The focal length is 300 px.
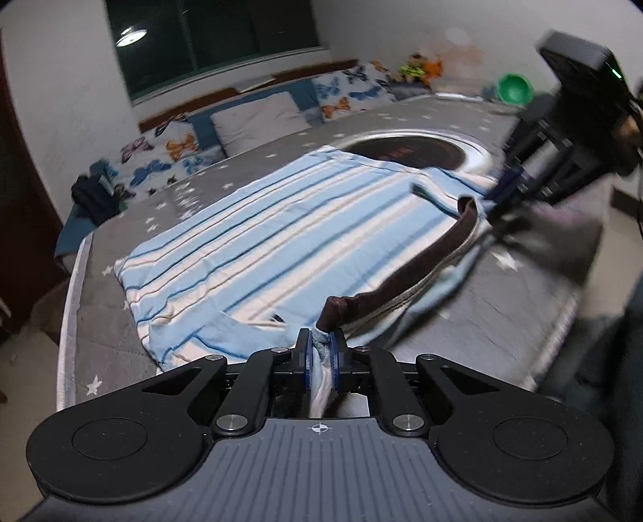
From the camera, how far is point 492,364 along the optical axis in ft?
0.56

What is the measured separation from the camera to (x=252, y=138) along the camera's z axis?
68.97 inches

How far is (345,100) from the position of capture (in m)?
2.01

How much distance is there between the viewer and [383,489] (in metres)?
0.04

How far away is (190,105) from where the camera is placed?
1.82 meters

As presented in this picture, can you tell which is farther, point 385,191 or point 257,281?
point 385,191

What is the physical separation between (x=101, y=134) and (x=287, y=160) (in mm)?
1769

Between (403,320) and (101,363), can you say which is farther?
(101,363)

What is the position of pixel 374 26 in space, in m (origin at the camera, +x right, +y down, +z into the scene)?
(0.489, -2.131, 2.037)

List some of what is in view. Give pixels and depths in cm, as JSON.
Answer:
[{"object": "green bowl", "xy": [514, 88], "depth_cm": 141.6}, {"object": "grey bed cover", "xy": [502, 321], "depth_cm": 19.5}]

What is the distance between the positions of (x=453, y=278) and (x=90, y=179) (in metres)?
1.48

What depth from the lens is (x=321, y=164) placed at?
1.598ft

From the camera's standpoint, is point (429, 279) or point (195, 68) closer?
point (429, 279)

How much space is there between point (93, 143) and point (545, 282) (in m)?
2.24

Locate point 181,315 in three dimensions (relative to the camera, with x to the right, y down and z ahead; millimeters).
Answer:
(-129, 47, 256)

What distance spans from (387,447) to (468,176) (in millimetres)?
373

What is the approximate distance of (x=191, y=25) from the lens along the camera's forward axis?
6.221 feet

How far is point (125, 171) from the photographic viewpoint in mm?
1430
